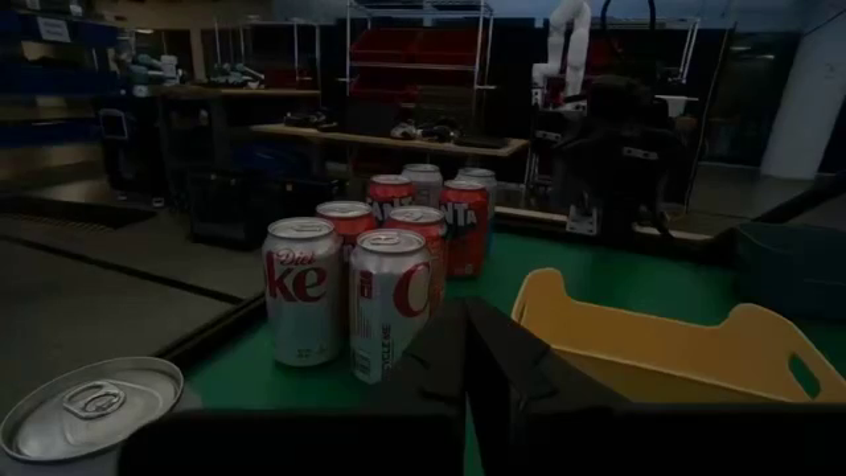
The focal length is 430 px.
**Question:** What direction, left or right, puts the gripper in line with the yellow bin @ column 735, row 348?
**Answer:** Right

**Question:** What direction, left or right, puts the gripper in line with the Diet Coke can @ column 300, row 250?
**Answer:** Left

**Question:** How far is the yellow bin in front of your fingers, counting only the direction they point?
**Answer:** Approximately 212 mm

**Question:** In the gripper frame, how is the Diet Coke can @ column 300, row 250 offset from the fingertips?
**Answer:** Left by 111 mm / down by 66 mm / forward by 220 mm

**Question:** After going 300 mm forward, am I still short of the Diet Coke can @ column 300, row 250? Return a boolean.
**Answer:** False

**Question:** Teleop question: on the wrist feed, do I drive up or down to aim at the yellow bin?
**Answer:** Down

